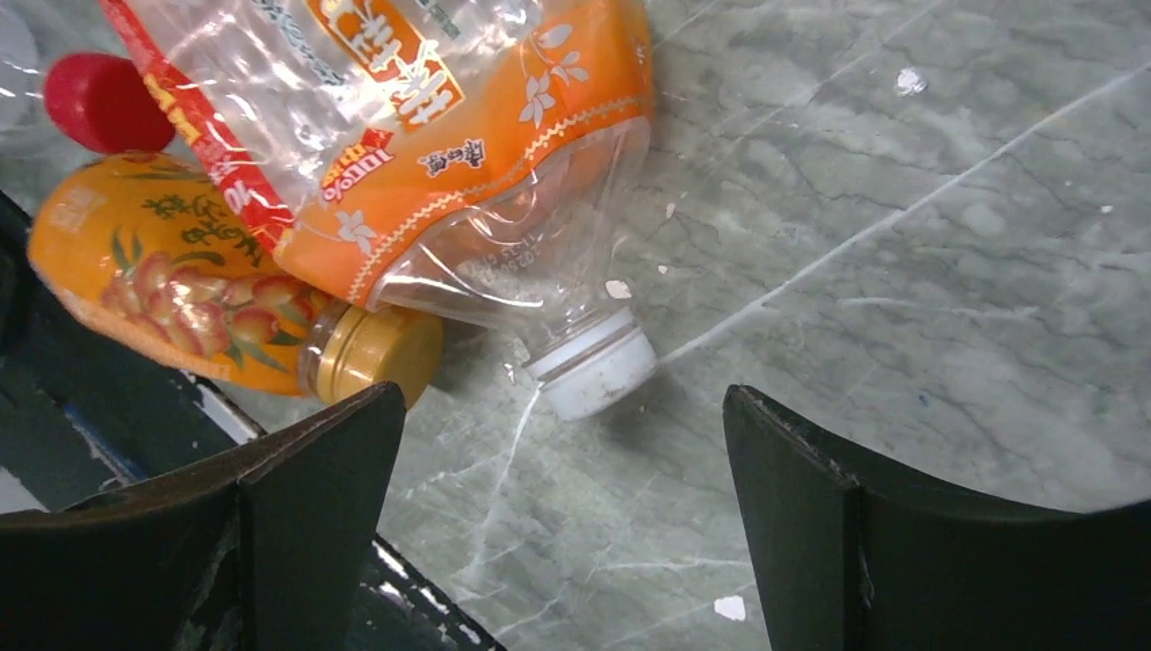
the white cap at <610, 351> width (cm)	1.7
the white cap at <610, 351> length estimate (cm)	2.8
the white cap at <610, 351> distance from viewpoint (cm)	13.7
